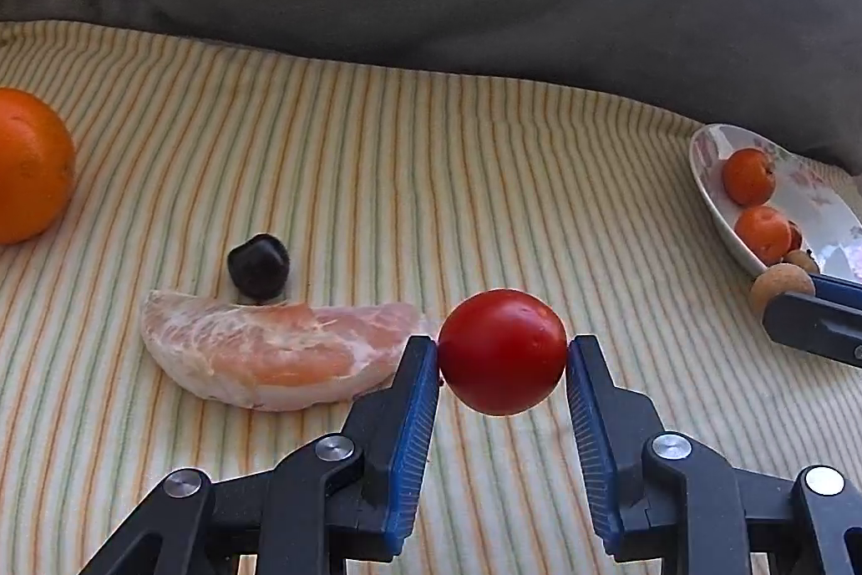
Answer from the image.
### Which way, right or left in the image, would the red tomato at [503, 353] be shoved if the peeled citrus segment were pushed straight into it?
right

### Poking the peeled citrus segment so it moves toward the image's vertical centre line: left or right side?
left

